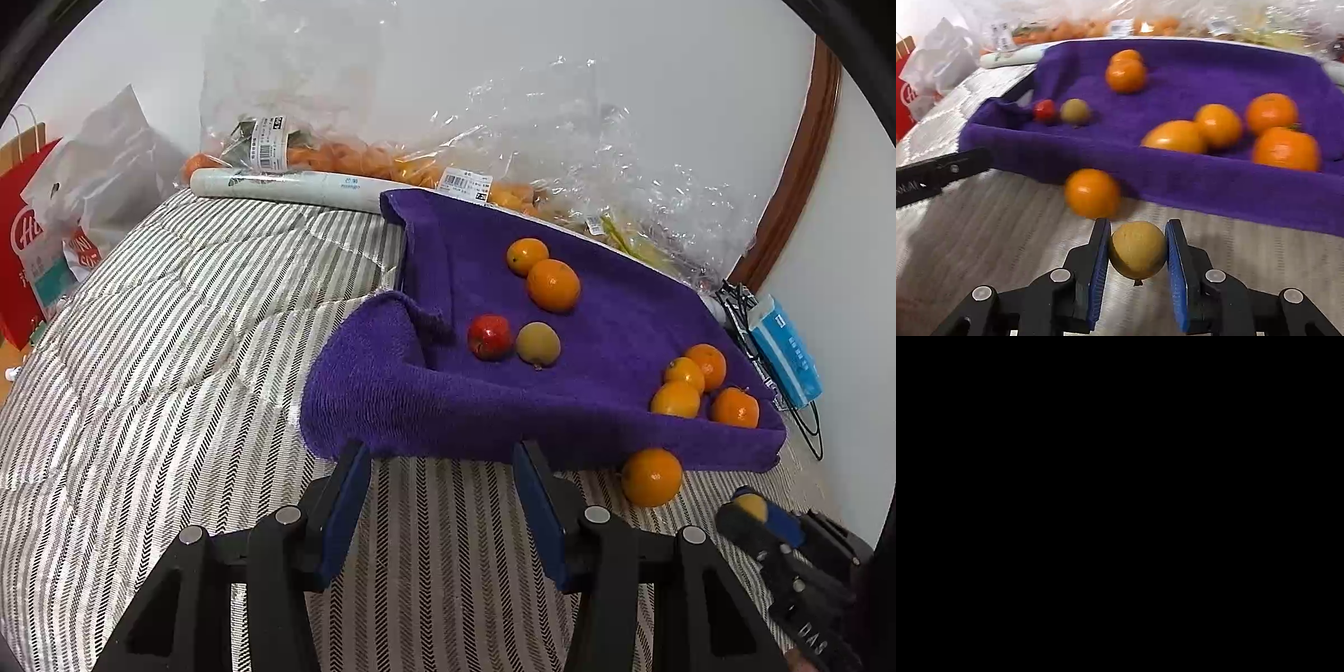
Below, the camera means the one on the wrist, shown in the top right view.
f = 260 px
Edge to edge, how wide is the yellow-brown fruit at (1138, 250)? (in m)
0.026 m.

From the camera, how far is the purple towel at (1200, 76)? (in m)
0.285 m.

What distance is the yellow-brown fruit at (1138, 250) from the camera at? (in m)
0.101 m.

